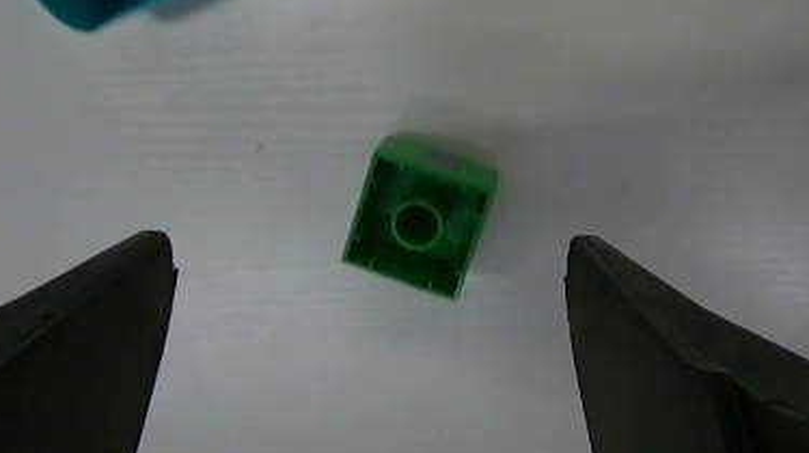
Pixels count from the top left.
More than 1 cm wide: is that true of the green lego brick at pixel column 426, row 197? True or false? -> True.
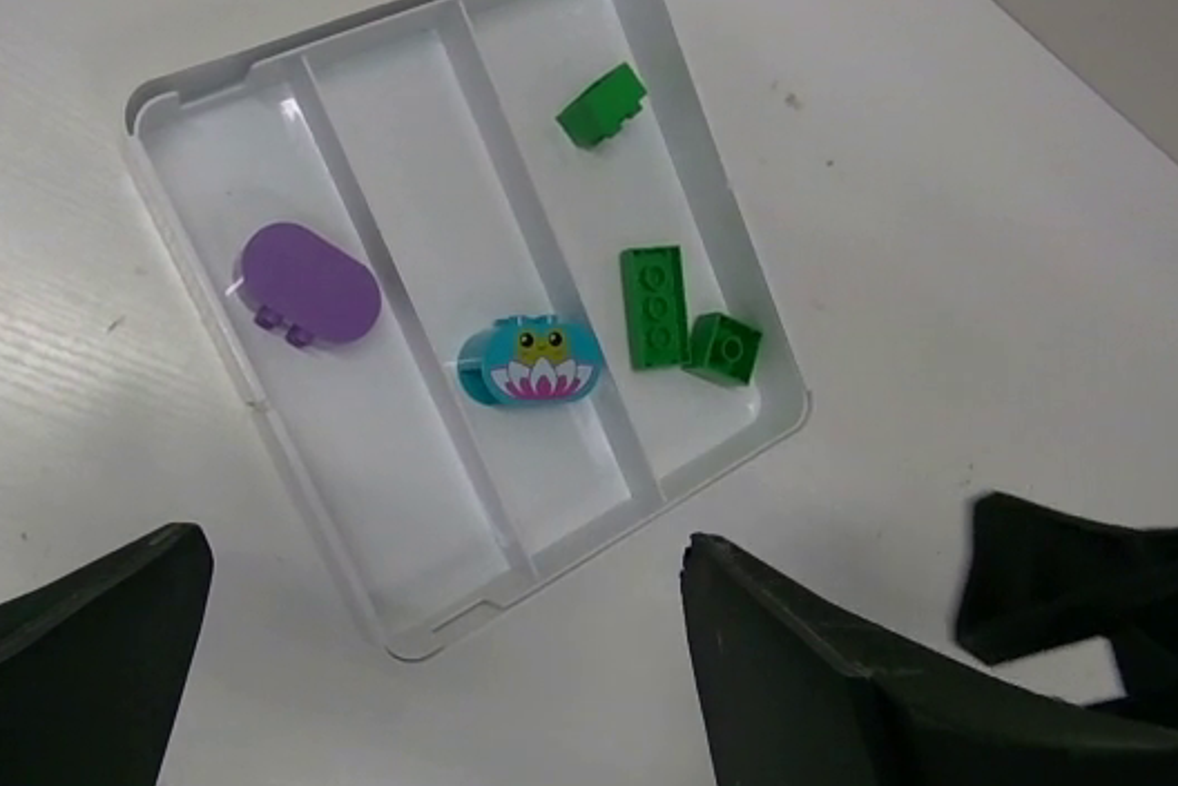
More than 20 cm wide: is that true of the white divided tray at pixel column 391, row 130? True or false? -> True.
